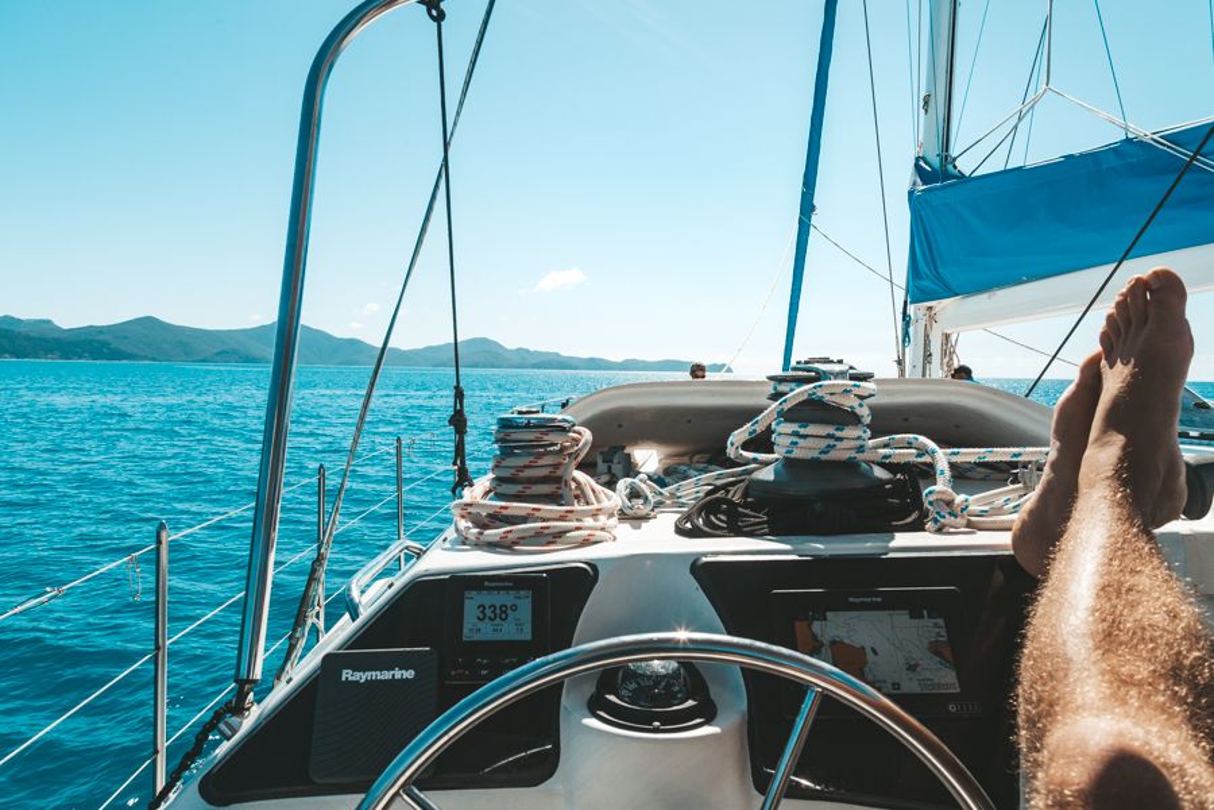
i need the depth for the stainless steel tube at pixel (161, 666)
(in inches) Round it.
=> 78 inches, roughly.
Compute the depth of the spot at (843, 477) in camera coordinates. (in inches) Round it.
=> It's 66 inches away.
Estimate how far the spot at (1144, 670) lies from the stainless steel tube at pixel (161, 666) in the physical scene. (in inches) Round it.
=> Around 73 inches.
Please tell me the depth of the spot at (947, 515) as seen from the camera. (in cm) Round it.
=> 161 centimeters.
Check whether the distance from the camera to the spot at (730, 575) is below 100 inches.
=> yes
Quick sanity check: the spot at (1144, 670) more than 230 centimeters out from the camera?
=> no
